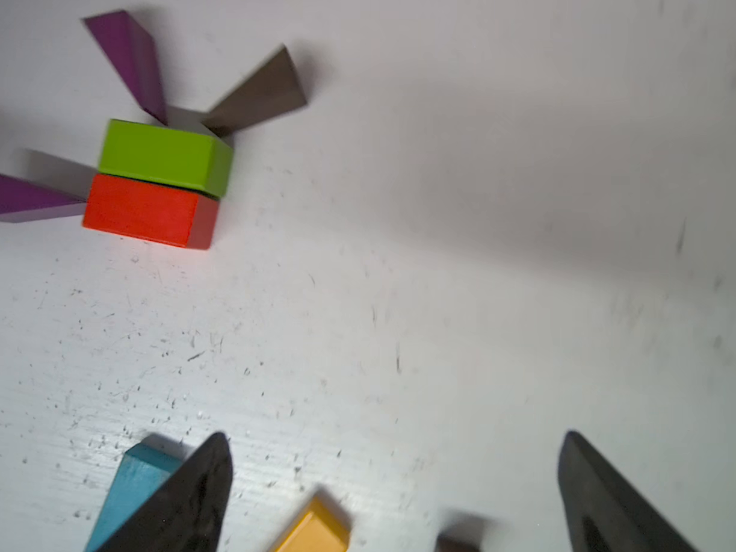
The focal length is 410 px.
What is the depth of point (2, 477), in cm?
22.9
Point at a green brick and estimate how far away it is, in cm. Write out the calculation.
Pixel: (156, 155)
Opposite edges: (161, 183), (172, 129)
Size in pixels = sqrt((172 - 161)**2 + (183 - 129)**2) = 55 px
Physical size ~ 2.9 cm
Depth = focal length * physical size / size in pixels = 410 * 2.9 / 55 = 21.6 cm
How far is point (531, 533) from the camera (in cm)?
23.8
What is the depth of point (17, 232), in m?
0.245
